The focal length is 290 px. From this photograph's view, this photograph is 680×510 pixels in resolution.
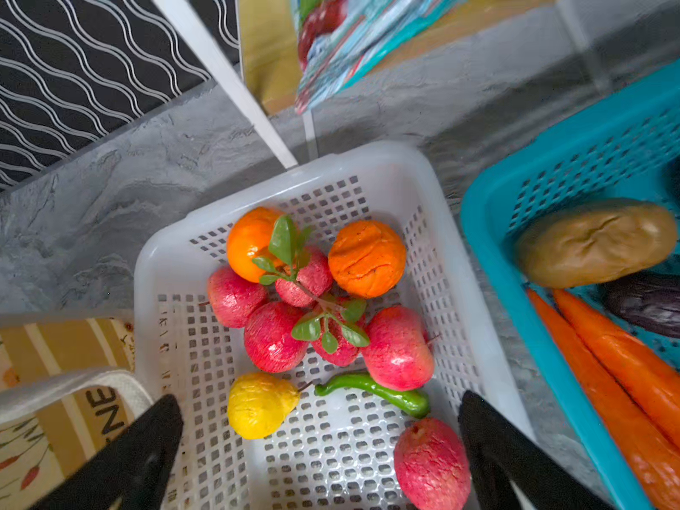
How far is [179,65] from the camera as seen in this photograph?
418 mm

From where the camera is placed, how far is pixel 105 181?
1.422ft

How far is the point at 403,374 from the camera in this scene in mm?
218

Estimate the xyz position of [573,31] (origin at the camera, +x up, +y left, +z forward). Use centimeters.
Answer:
(20.8, -23.1, 29.5)

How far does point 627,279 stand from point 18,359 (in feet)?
1.49

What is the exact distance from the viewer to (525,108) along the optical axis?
0.29 metres

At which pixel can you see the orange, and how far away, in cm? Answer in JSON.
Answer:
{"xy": [367, 258], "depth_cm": 24.2}

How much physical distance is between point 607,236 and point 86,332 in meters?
0.44

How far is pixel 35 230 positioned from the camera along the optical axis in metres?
0.46

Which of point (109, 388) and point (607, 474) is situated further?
point (109, 388)

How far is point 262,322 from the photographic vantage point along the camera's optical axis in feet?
0.82

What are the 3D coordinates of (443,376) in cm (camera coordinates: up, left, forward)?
(-9.3, -8.4, 24.3)

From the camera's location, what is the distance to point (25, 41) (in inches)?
13.26

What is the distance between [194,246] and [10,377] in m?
0.15

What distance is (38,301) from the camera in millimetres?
421

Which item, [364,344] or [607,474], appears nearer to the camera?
[607,474]

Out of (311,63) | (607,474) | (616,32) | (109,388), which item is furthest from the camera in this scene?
(616,32)

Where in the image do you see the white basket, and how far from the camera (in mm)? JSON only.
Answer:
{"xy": [368, 162], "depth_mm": 214}

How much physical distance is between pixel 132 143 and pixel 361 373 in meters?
0.48
